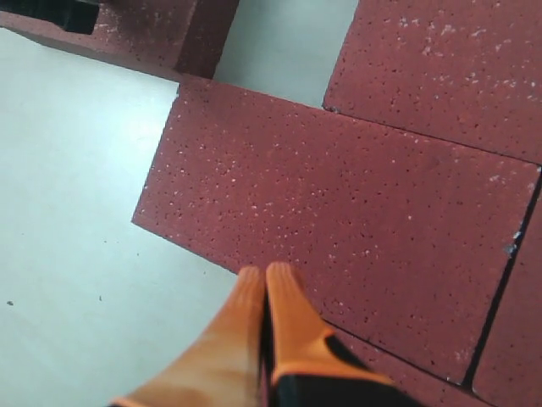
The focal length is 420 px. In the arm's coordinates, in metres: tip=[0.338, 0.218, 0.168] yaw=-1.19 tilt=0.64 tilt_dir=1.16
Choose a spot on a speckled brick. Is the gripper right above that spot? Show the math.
Speckled brick: pixel (398, 222)
Where the gripper would land: (374, 260)
Error right in the image ≈ 0.013 m
Error up in the image ≈ 0.023 m
Image right, in the arm's axes = (cos(yaw), sin(yaw)) = (cos(-1.19), sin(-1.19)) = (0.372, -0.928)
Image up, in the arm's axes = (-sin(yaw), cos(yaw)) = (0.928, 0.372)
Move = error right * image right + error up * image up = 0.013 * (0.372, -0.928) + 0.023 * (0.928, 0.372) = (0.026, -0.004) m
Target = tip + move = (0.338, 0.218) + (0.026, -0.004) = (0.364, 0.214) m
Distance to move = sqrt(0.026^2 + (-0.004)^2) = 0.026 m
Lined up (within 0.02 m)? 0.026 >= 0.02, so no
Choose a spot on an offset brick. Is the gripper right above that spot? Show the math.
Offset brick: pixel (140, 34)
Where the gripper would land: (374, 260)
Error right in the image ≈ -0.189 m
Error up in the image ≈ 0.171 m
Image right, in the arm's axes = (cos(yaw), sin(yaw)) = (cos(-1.19), sin(-1.19)) = (0.372, -0.928)
Image up, in the arm's axes = (-sin(yaw), cos(yaw)) = (0.928, 0.372)
Move = error right * image right + error up * image up = -0.189 * (0.372, -0.928) + 0.171 * (0.928, 0.372) = (0.088, 0.239) m
Target = tip + move = (0.338, 0.218) + (0.088, 0.239) = (0.426, 0.457) m
Distance to move = sqrt(0.088^2 + 0.239^2) = 0.255 m
Lined up (within 0.02 m)? 0.255 >= 0.02, so no
